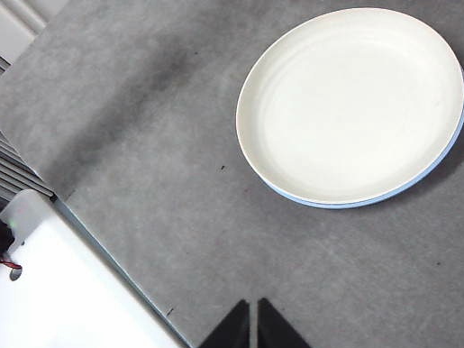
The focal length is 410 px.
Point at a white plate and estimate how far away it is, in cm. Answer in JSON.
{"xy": [350, 101], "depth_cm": 39.4}
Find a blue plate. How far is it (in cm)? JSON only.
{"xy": [446, 150], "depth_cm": 32.0}
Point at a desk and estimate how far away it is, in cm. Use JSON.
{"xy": [388, 288], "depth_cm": 32.2}
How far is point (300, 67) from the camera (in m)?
0.429
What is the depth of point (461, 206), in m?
0.324
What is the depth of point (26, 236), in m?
0.505
